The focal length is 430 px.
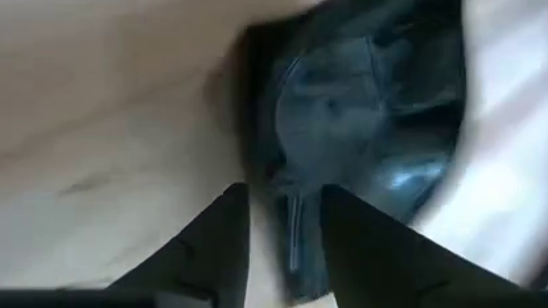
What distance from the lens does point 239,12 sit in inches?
5.21

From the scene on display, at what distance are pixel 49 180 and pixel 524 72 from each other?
1.004 ft

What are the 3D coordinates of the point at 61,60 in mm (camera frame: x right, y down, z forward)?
(-53, -23, 101)

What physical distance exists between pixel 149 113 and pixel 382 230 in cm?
7.3

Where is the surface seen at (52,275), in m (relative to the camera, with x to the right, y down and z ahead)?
(-0.061, 0.033, 0.115)

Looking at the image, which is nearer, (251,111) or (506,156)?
(251,111)

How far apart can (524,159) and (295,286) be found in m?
0.249

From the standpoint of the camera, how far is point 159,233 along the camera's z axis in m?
0.135

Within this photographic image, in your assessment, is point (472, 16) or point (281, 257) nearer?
point (281, 257)

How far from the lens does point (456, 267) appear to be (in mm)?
67

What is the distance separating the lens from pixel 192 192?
13.9 cm

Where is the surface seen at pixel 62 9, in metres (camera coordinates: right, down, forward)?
(-0.051, -0.035, 0.098)

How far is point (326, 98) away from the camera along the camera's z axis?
0.483ft

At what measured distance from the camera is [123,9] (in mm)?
108

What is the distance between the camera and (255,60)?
14.1cm

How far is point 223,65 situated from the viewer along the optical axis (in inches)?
5.26

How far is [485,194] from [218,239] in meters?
0.280

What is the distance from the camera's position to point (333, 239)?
9.6cm

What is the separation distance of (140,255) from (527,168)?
0.329 metres

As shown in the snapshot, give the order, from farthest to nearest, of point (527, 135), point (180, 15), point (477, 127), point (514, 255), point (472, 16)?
point (514, 255) → point (527, 135) → point (477, 127) → point (472, 16) → point (180, 15)

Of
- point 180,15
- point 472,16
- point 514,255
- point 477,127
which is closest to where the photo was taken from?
point 180,15

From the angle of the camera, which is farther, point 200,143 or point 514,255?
point 514,255

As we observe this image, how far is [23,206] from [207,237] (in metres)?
0.060
